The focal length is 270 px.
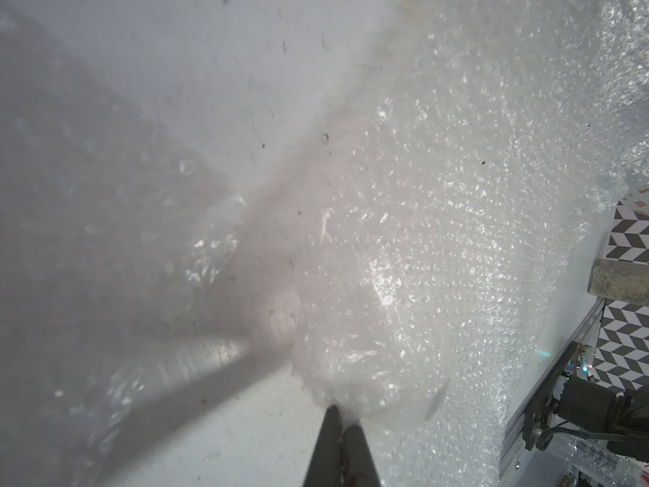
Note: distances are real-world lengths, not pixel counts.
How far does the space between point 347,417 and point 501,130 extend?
0.495 ft

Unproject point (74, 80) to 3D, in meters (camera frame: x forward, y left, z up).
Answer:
(0.060, 0.057, 0.035)

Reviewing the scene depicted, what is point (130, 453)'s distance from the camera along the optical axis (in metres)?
0.08

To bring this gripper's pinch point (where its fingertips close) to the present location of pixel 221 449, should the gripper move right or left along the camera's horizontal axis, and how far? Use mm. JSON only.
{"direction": "left", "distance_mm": 37}

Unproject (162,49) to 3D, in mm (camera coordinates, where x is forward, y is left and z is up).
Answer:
(70, 42, 47)

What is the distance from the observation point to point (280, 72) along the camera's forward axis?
0.09m

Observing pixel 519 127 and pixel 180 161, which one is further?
pixel 519 127

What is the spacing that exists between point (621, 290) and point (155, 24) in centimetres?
62.2

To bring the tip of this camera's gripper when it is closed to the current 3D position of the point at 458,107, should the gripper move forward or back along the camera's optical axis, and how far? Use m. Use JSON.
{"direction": "forward", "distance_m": 0.027}

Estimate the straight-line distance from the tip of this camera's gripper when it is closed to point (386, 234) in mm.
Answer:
64

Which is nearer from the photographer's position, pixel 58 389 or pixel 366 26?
pixel 58 389

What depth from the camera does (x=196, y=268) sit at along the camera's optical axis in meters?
0.08

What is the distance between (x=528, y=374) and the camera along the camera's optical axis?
0.33 meters

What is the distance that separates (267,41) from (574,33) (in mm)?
207

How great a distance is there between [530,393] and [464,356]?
0.27m

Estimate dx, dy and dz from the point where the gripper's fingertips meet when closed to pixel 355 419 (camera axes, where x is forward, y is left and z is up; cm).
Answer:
(-1.2, -1.2, 0.3)

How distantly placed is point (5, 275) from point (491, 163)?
0.628ft

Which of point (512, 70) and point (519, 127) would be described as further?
point (519, 127)

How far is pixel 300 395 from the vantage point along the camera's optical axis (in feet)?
0.40

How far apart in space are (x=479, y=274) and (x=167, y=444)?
6.95 inches

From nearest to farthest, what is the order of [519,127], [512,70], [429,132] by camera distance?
1. [429,132]
2. [512,70]
3. [519,127]

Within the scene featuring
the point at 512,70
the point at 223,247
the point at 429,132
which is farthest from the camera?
the point at 512,70

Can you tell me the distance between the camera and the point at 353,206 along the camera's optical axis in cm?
10.3

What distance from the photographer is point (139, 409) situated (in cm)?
8.1

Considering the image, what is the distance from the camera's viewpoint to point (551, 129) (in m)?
0.19

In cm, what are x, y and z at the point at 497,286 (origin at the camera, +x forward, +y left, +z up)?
(19.4, -12.0, -2.9)

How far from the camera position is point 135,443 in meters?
0.08
